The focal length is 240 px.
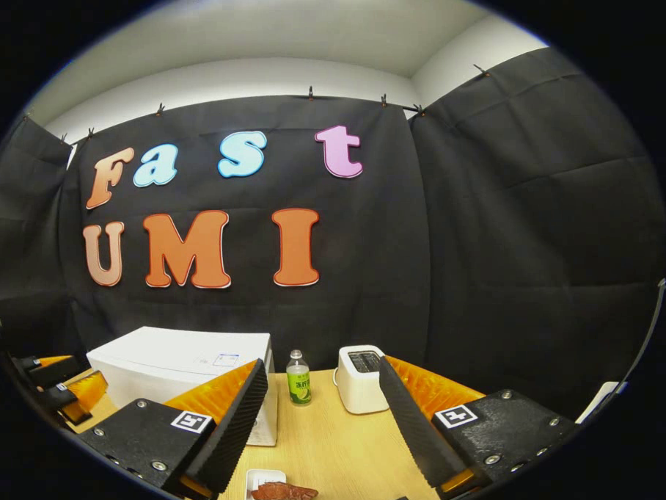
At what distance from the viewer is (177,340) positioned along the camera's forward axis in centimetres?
47.9

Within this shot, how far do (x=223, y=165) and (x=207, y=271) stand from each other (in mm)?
455

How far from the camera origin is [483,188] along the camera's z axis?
73.2cm

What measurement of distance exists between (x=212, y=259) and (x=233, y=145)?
1.676 ft

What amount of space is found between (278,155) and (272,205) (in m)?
0.234

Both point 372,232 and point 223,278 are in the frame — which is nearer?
point 223,278

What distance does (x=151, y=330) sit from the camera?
519mm

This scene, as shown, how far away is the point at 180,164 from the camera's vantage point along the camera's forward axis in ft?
2.421

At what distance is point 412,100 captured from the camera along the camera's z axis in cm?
106.6

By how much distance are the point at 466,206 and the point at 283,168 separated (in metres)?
0.731

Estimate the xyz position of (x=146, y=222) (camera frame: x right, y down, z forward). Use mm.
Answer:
(-711, -126, 685)

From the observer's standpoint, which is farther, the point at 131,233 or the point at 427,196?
the point at 427,196

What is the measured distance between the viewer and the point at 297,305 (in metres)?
0.811

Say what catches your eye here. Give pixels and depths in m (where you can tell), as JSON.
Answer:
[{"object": "white toaster", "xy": [361, 379], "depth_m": 0.463}, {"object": "green-labelled plastic bottle", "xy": [298, 379], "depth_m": 0.511}, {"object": "small white tray", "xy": [265, 477]}]

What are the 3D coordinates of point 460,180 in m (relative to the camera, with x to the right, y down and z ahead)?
(0.535, -0.331, 0.841)

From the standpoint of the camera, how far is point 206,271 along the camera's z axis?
0.737 metres

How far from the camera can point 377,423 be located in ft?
1.397
